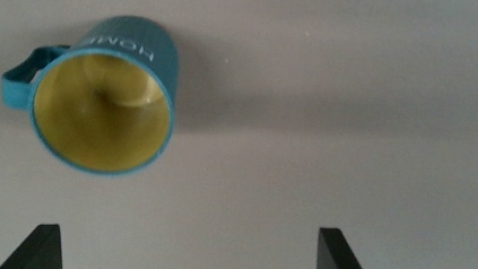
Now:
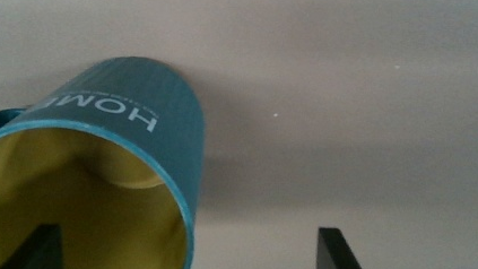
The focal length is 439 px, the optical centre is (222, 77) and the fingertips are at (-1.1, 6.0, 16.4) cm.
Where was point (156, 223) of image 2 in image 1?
[144, 124]
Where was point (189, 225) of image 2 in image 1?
[171, 113]
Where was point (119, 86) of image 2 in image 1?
[130, 33]
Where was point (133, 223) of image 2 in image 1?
[129, 124]
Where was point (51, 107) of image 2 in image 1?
[94, 43]
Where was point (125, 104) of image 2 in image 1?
[136, 44]
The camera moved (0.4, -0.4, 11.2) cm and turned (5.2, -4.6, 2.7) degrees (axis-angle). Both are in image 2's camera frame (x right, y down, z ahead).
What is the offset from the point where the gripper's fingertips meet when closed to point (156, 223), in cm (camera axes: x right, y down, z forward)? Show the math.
Same point in image 1: (144, 124)
Lens distortion: small
With the camera's turn undone = (144, 124) rotated by (-5.2, 4.6, -2.7) degrees = (182, 167)
Parallax in y = 167 − 223 = -56 px
Pixels from centre = 167 − 77 = 90 px
Depth = (focal length × move down − pixels from centre × move ahead) ÷ parallax = (439 × (-0.4) − 90 × 11.2) ÷ (-56) = (-175.6 − 1008) ÷ (-56) = -1183.6 ÷ (-56) = 21.1 cm
Right of the camera = (x − centre x) × depth ÷ focal length = (156 − 222) × 21.1 ÷ 439 = -3.2 cm
Down from the camera = (y − centre y) × depth ÷ focal length = (223 − 77) × 21.1 ÷ 439 = 7.0 cm
From the fingertips = (right, down, depth) − fingertips = (-3.2, 7.0, 21.1) − (-1.1, 6.0, 16.4) = (-2.1, 1.0, 4.7) cm
Would closing now pinch that exact spot? no
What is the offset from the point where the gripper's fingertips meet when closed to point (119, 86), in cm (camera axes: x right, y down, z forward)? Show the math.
Same point in image 1: (130, 33)
Lens distortion: small
With the camera's turn undone = (130, 33) rotated by (-5.2, 4.6, -2.7) degrees = (166, 77)
Parallax in x = 166 − 119 = 47 px
Pixels from centre = 166 − 222 = -56 px
Depth = (focal length × move right − pixels from centre × move ahead) ÷ parallax = (439 × 0.4 − (-56) × 11.2) ÷ 47 = (175.6 − (-627.2)) ÷ 47 = 802.8 ÷ 47 = 17.1 cm
Right of the camera = (x − centre x) × depth ÷ focal length = (119 − 222) × 17.1 ÷ 439 = -4.0 cm
Down from the camera = (y − centre y) × depth ÷ focal length = (86 − 77) × 17.1 ÷ 439 = 0.4 cm
From the fingertips = (right, down, depth) − fingertips = (-4.0, 0.4, 17.1) − (-1.1, 6.0, 16.4) = (-2.9, -5.6, 0.7) cm
Would closing now pinch that exact spot? no
